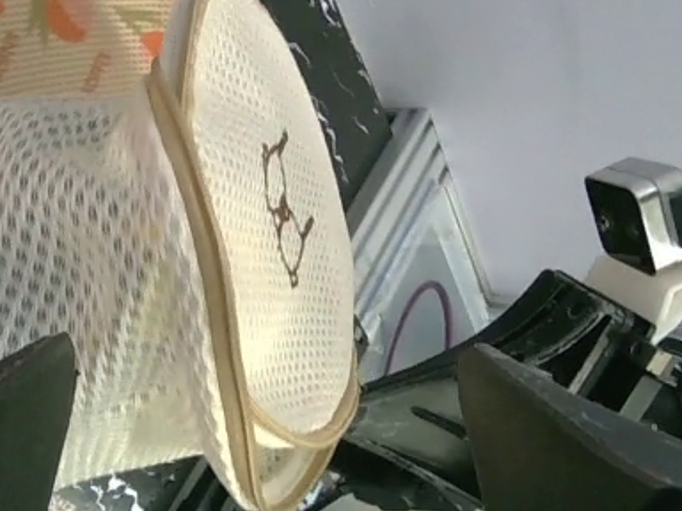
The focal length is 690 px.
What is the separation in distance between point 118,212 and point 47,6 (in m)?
0.194

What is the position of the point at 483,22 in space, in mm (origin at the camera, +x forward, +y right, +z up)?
(571, 114, 188)

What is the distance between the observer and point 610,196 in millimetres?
299

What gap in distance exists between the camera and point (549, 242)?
0.744m

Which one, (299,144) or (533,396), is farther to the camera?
(299,144)

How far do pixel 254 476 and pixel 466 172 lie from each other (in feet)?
1.878

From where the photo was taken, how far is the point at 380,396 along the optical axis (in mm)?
291

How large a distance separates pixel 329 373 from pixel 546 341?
0.092 metres

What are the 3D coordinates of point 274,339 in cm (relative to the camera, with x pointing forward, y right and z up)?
(22.9, -2.2, -2.8)

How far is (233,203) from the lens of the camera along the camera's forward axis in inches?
7.89

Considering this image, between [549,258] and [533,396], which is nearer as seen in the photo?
[533,396]

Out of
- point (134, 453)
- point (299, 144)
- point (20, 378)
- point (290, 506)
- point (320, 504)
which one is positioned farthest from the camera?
point (320, 504)

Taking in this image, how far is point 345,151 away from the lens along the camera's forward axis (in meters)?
0.565

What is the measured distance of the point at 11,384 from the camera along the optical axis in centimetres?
10.6

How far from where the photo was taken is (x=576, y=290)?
0.978 ft

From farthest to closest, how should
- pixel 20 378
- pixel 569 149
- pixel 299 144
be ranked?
1. pixel 569 149
2. pixel 299 144
3. pixel 20 378

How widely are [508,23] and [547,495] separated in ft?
1.704

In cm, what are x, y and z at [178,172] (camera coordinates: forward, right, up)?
(15.5, -3.7, 1.9)

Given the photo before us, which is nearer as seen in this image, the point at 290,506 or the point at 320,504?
the point at 290,506

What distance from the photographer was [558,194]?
68.6 cm

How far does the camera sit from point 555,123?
62.3 centimetres

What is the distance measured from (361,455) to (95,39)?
0.976 ft

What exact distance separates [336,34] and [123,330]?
42.5cm
